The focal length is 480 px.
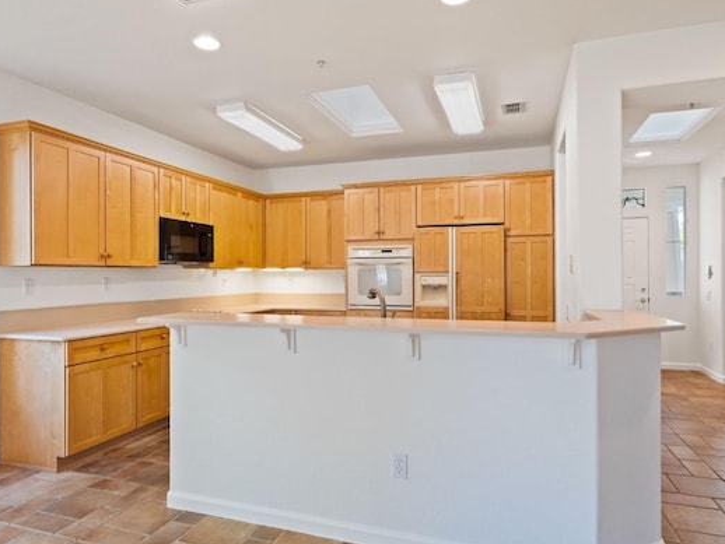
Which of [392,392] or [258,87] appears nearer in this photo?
[392,392]

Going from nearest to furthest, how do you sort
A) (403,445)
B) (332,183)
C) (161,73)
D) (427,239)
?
(403,445), (161,73), (427,239), (332,183)

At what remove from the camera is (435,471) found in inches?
91.5

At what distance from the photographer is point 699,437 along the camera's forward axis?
405 centimetres

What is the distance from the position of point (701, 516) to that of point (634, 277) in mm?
4622

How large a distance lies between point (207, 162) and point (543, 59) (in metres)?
3.93

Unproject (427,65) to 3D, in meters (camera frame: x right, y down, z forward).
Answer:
(0.46, -1.48, 3.48)

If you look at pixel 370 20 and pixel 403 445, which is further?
pixel 370 20

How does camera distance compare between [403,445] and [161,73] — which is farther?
[161,73]

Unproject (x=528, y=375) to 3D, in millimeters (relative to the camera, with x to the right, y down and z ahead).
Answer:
(743, 467, 2204)

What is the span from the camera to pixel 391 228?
5655mm

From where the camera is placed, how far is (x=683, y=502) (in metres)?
2.91

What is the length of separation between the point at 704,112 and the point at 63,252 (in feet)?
18.5

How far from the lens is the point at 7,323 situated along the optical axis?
11.4ft

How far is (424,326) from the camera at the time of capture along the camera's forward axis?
229cm

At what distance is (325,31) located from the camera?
2987 millimetres

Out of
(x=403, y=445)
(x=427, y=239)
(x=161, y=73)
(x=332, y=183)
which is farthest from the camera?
(x=332, y=183)

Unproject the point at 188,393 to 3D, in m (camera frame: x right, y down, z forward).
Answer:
(-1.02, 0.71, 2.77)

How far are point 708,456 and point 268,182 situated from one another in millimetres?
5659

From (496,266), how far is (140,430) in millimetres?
3791

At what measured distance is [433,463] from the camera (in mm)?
2328

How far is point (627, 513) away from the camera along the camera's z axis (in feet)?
7.26

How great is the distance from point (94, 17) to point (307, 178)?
13.0 feet
